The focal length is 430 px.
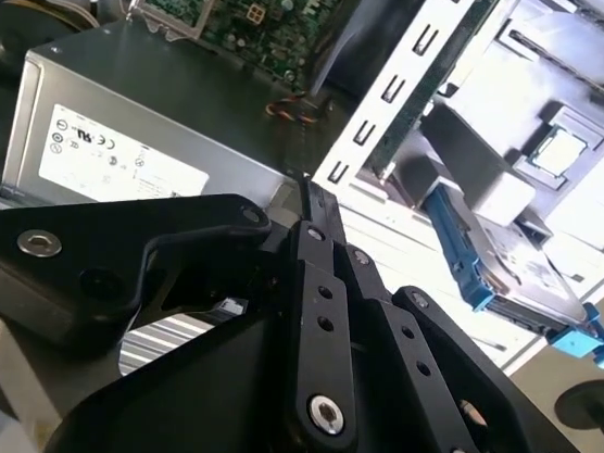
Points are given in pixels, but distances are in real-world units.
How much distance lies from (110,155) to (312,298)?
16.5cm

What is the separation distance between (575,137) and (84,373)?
39.5 cm

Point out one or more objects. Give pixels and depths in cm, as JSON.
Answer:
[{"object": "green strip", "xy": [438, 76], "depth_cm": 26.8}]

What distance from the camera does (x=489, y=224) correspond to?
1.119 ft

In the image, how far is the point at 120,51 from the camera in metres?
0.234

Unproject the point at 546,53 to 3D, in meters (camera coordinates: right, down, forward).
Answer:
(0.182, -0.128, 0.314)

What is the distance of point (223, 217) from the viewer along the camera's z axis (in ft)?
0.350

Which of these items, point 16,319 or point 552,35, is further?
point 552,35

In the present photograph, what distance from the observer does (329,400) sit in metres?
0.066

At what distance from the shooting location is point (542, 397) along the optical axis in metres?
1.868

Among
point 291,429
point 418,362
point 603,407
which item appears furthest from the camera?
point 603,407

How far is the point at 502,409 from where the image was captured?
0.087 meters

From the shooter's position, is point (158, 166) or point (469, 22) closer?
point (158, 166)

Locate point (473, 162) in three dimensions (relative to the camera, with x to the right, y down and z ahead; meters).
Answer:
(0.107, -0.040, 0.268)

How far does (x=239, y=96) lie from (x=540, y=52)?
224 millimetres

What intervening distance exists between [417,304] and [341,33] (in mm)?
126

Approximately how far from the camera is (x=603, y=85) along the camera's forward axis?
0.336 m

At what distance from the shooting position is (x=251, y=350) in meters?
0.078
